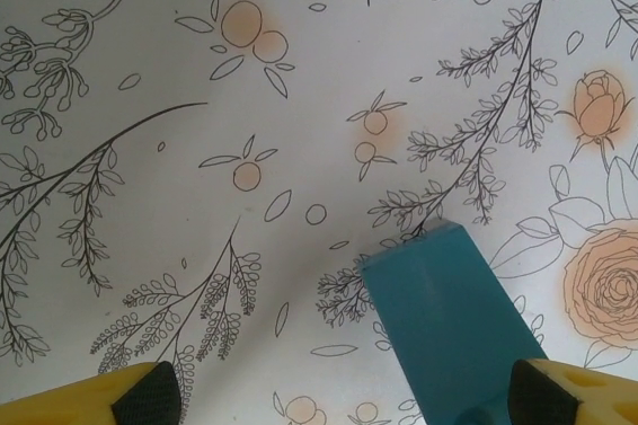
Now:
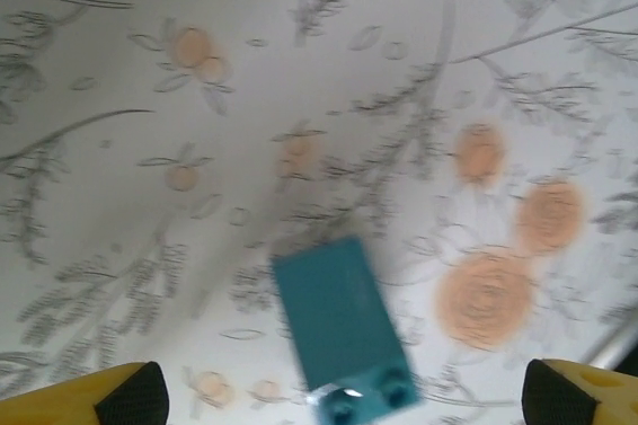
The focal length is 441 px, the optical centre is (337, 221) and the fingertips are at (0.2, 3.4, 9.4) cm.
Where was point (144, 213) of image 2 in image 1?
[210, 221]
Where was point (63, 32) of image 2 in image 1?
[101, 26]
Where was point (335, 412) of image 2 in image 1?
out of view
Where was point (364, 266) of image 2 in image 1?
[471, 259]
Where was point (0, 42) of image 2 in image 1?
[39, 47]
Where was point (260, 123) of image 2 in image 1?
[330, 101]
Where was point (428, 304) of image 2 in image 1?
[549, 298]
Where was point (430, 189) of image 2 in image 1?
[541, 158]
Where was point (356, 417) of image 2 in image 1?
out of view
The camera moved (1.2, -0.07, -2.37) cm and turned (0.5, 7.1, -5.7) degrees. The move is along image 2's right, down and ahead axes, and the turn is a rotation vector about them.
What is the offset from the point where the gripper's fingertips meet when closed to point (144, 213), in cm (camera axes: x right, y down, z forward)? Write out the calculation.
Same point in image 1: (210, 221)
Lens distortion: small
Corrected for the turn = (210, 221) rotated by (-0.5, -7.1, 5.7) degrees = (149, 209)
Disparity in x = 149 - 144 = 5 px, too small to triangulate
Depth ≈ 14.6 cm
Right of the camera = (x - centre x) * depth / focal length = (144 - 337) * 14.6 / 441 = -6.4 cm
Down from the camera = (y - centre y) * depth / focal length = (213 - 221) * 14.6 / 441 = -0.3 cm
From the fingertips = (right, down, depth) - fingertips = (-6.4, -0.3, 14.6) - (0.2, 3.4, 9.4) = (-6.6, -3.7, 5.2) cm
Is that point where the fingertips would close? no
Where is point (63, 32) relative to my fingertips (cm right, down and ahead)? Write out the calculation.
Same point in image 1: (101, 26)
Lens distortion: small
Corrected for the turn = (101, 26) rotated by (-0.5, -7.1, 5.7) degrees = (49, -11)
Disparity in y = -11 - 32 = -43 px
Pixels from centre = -11 - 221 = -232 px
Depth = (focal length * move down - pixels from centre * move ahead) / disparity = (441 * (-0.07) - (-232) * (-2.37)) / (-43) = (-30.87 - 549.84) / (-43) = -580.71 / (-43) = 13.5 cm
Right of the camera ≈ -8.5 cm
Down from the camera ≈ -5.9 cm
From the fingertips = (right, down, depth) - fingertips = (-8.5, -5.9, 13.5) - (0.2, 3.4, 9.4) = (-8.7, -9.3, 4.1) cm
Is that point where the fingertips would close? no
